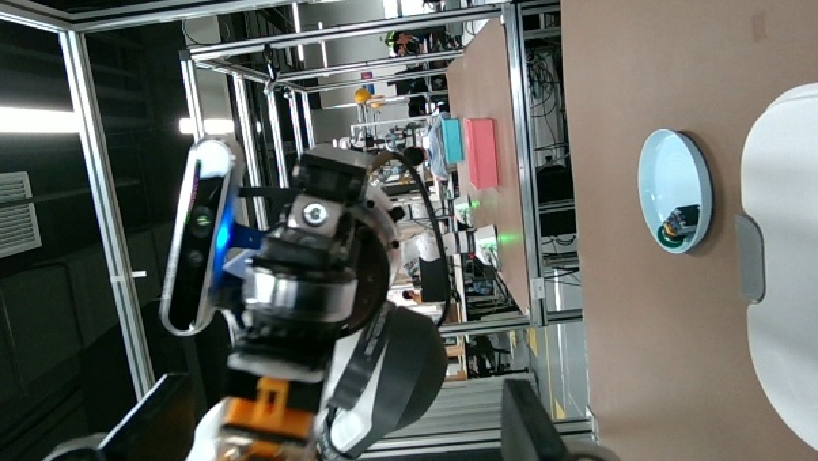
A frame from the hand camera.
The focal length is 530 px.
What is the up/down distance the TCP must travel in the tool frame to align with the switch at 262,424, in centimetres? 10.1 cm down.
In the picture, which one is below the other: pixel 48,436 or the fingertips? Pixel 48,436.
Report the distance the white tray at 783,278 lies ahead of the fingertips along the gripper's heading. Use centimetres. 18.6 cm.
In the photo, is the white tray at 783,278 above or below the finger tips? Above.
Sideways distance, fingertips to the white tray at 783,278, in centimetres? 28.1 cm right.
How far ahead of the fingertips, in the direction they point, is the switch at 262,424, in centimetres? 15.5 cm.
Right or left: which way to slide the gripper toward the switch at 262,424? Left.
